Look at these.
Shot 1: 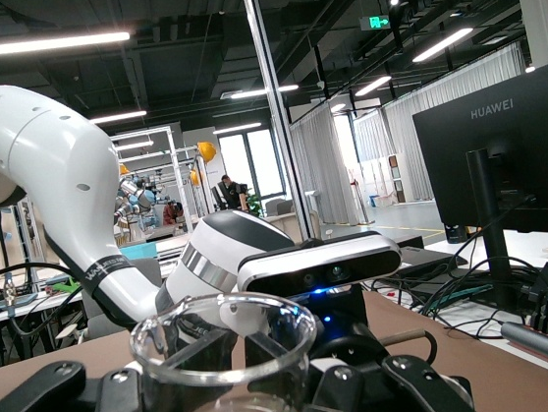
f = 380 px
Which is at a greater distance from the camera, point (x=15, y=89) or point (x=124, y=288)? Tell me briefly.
Point (x=15, y=89) is the more distant one.

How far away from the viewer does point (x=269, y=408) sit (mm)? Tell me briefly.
93mm from the camera.

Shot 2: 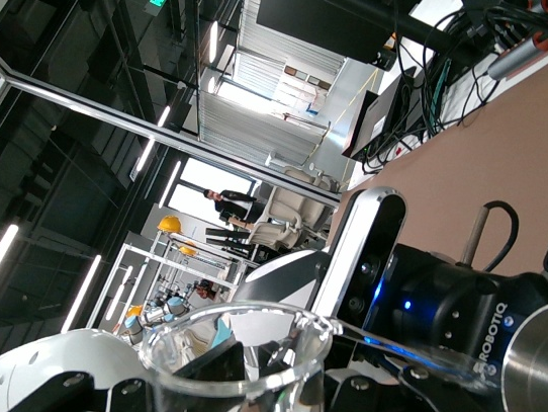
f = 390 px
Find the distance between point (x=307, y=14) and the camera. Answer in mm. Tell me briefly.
Approximately 904mm.

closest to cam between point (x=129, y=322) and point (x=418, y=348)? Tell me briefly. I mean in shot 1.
Point (x=129, y=322) is closer.

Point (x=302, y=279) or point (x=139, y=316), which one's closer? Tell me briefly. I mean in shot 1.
The nearer one is point (x=302, y=279).

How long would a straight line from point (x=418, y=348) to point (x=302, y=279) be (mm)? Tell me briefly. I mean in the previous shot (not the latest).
Looks like 591mm.

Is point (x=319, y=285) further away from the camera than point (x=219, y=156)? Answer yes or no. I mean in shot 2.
no

